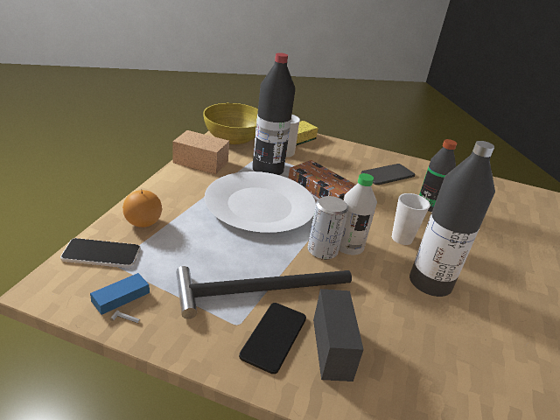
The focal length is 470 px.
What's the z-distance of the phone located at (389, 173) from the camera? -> 134.9 centimeters
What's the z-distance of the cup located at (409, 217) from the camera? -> 103.4 centimeters
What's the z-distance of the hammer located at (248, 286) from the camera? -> 87.4 centimeters
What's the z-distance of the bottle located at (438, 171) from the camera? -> 115.9 centimeters
